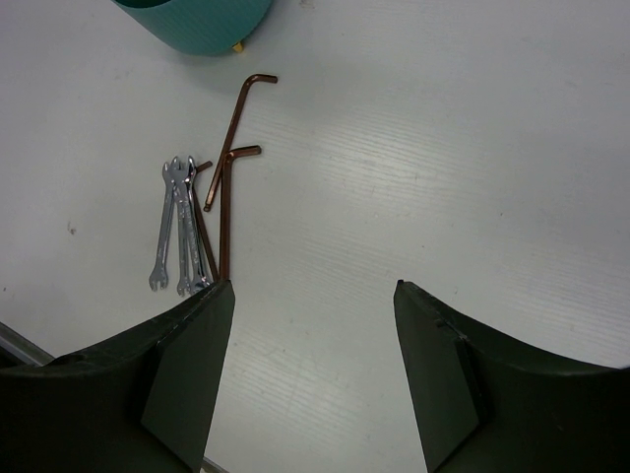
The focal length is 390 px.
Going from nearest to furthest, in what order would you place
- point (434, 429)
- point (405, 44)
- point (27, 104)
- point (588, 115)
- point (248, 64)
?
1. point (434, 429)
2. point (588, 115)
3. point (405, 44)
4. point (248, 64)
5. point (27, 104)

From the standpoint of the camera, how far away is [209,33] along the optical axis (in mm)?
348

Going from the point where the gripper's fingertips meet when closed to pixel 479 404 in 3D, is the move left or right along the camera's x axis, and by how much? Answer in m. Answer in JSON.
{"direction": "right", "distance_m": 0.032}

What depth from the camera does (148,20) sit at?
1.080 feet

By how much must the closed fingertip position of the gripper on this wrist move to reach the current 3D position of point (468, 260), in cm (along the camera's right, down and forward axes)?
(12.0, -0.1, 14.8)

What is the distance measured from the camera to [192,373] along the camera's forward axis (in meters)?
0.102

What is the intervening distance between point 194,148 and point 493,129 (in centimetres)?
28.1

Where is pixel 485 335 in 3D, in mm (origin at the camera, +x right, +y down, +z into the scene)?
(40, 23, 89)

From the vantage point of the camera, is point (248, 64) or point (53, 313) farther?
point (53, 313)

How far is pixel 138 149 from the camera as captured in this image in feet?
1.390

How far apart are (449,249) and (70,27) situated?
53.2 centimetres

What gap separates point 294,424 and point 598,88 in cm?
35.3

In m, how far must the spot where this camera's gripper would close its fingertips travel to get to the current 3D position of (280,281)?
0.202

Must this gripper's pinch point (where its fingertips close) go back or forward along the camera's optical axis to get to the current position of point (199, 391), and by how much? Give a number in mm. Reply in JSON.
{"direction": "back", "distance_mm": 41}

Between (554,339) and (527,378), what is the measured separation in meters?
0.262

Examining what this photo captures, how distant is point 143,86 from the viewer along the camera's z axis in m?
0.434

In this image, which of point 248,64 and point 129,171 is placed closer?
point 248,64

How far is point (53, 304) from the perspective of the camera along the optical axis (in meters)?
0.438

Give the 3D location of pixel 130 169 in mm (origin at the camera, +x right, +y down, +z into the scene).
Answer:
(-199, -71, 424)

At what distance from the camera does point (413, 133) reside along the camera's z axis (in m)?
0.324

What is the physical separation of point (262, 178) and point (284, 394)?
0.195m

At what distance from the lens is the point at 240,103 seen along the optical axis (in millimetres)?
382

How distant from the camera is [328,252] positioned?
33.6 centimetres

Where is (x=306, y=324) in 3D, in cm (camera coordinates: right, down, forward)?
(-0.4, 7.7, 33.4)

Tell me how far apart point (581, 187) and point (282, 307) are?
0.824 feet

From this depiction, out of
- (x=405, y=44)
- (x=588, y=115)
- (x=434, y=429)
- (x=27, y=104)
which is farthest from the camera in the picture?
(x=27, y=104)

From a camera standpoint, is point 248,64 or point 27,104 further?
point 27,104
